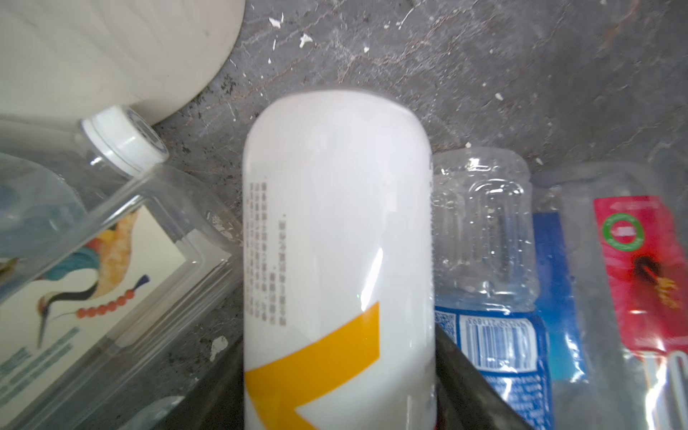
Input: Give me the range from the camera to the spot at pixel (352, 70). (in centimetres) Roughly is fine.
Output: 18cm.
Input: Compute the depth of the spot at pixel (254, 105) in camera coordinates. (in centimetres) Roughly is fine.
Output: 16cm.
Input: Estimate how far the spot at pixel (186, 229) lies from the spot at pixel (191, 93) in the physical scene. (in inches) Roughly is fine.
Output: 4in.
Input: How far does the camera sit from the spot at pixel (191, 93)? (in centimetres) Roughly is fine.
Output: 15cm.
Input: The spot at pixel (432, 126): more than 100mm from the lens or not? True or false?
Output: True.
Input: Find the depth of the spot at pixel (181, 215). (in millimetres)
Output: 92mm.
